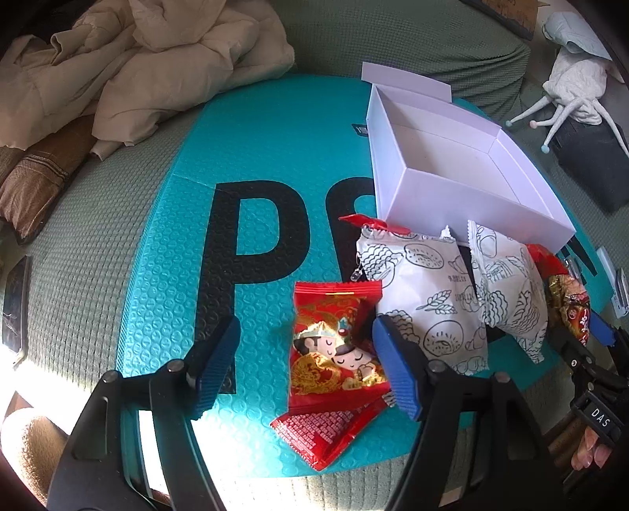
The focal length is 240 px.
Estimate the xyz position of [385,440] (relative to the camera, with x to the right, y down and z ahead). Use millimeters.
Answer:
(43, 103, 98)

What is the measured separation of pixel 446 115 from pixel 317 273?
1.017 ft

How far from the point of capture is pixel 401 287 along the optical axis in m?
0.120

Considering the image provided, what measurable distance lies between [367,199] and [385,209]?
0.034 m

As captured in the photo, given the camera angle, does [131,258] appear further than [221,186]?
No

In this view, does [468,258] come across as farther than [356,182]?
No

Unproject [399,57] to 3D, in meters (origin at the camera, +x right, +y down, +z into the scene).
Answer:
(0.223, -0.470, 0.407)

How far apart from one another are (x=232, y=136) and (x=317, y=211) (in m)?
0.159

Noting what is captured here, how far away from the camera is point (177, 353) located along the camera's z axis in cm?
12.1

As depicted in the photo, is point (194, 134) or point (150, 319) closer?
point (150, 319)

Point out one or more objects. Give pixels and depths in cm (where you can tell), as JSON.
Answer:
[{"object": "phone", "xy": [14, 303]}, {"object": "beige jacket", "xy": [138, 67]}, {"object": "teal mat", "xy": [177, 236], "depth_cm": 16.9}, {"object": "cartoon couple", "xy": [334, 346], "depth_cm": 10.9}, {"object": "open white box", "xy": [452, 185], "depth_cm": 13.5}]

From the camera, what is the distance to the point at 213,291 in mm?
146

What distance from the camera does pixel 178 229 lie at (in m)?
0.173

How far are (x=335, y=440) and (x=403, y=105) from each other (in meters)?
0.372

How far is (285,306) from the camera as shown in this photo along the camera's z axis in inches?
5.71

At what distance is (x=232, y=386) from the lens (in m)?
0.113

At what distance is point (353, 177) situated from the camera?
0.724ft

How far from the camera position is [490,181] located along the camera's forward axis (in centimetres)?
24.2
